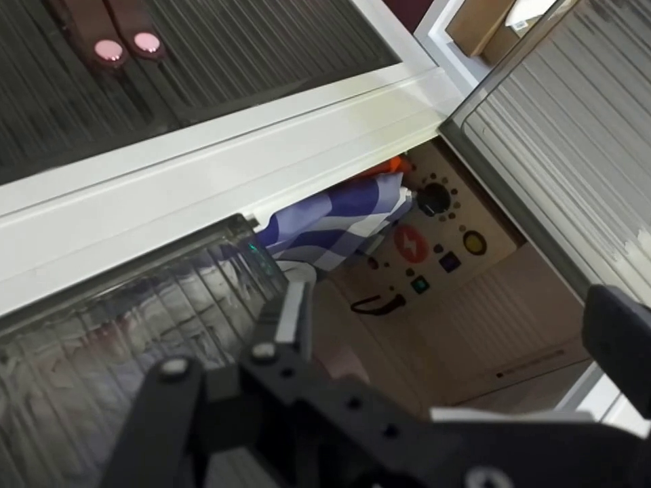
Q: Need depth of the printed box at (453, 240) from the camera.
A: 43.3 cm
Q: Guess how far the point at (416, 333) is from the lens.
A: 55.5 cm
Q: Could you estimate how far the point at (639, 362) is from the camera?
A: 12.8 cm
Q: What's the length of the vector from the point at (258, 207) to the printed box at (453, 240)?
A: 20.2 cm
